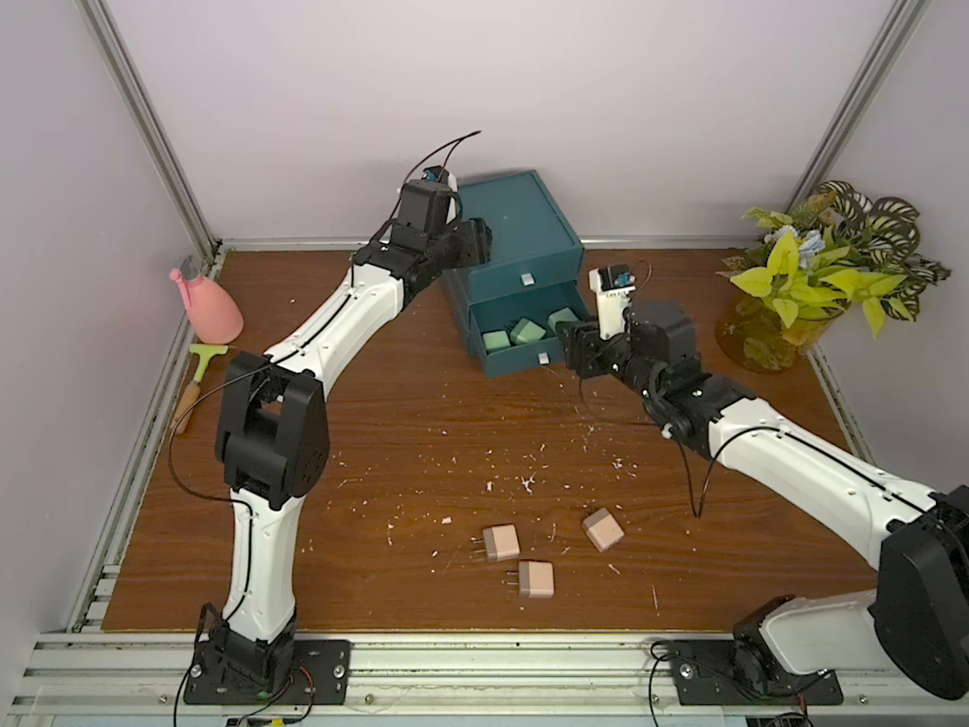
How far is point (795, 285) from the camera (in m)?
0.851
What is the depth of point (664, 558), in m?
0.841
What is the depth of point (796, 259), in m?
0.853
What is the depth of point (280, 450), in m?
0.543
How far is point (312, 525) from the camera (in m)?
0.872
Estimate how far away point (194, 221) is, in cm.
119.4
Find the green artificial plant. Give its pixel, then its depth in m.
(836, 247), 0.869 m
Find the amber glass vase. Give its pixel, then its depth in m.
(779, 317), 0.800 m
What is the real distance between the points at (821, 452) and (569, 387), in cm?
52.0
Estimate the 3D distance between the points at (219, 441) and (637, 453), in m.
0.647
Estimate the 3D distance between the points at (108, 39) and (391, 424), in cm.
73.9
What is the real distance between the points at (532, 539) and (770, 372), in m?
0.520
